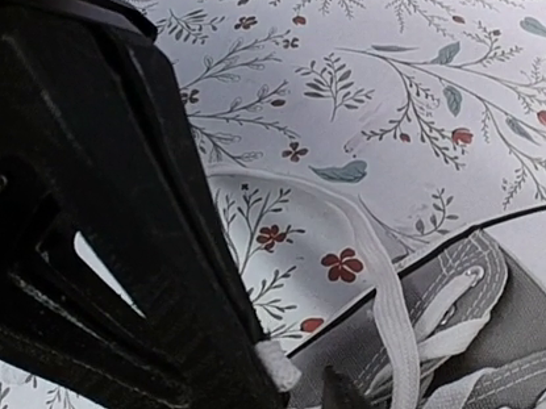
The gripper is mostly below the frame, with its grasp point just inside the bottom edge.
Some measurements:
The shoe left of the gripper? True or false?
False.
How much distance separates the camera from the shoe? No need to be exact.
0.11m.
